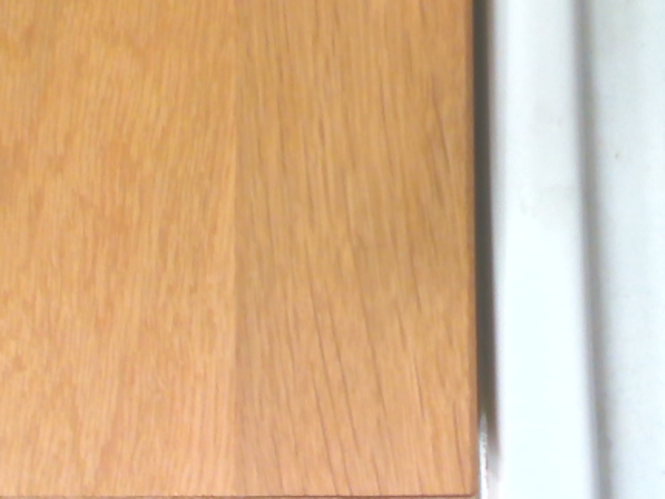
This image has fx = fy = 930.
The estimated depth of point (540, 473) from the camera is 199 millimeters.
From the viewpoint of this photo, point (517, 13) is 200 millimeters away.
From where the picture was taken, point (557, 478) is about 199 millimeters away.
